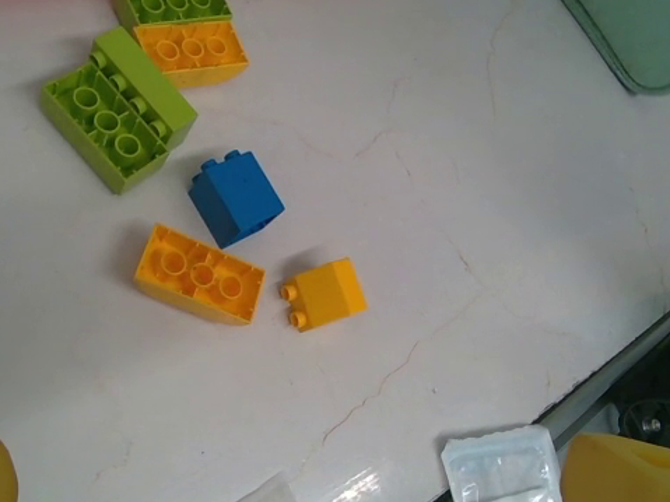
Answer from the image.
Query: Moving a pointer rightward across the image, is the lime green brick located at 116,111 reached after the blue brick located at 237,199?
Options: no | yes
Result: no
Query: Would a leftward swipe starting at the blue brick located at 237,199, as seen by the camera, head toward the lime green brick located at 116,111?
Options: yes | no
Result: yes
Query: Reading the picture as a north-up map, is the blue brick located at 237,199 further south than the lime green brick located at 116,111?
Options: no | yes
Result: yes
